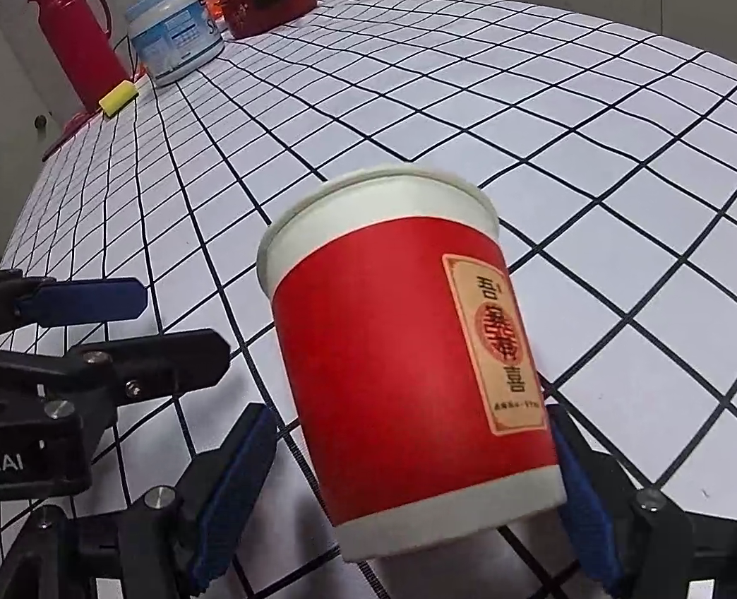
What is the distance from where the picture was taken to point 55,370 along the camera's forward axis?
0.283 feet

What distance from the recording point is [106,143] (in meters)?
0.49

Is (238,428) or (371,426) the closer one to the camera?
(371,426)

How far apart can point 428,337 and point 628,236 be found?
111 mm

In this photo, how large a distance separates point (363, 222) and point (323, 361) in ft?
0.09

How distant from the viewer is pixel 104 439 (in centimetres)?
16.1

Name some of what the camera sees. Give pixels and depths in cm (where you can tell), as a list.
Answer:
- yellow sponge (116,97): 62.3 cm
- red paper cup (411,375): 7.4 cm
- blue-and-white tub (176,32): 52.7 cm
- red jug (74,29)
- red lidded pot (268,1): 55.1 cm

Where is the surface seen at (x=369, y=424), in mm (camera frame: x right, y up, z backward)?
(0, -22, -74)

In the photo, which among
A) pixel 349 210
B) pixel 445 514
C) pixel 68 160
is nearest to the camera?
pixel 445 514

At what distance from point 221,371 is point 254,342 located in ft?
0.11

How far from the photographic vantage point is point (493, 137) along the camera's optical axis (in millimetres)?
202

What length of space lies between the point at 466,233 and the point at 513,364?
0.096 ft

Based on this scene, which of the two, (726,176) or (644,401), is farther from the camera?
(726,176)

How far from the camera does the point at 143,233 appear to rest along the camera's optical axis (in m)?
0.26

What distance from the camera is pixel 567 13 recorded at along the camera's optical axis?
301 millimetres

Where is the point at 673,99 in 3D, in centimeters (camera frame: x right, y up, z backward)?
(17.3, 11.6, -18.2)

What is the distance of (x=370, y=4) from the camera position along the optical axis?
481 millimetres

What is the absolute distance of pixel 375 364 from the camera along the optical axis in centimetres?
7.6
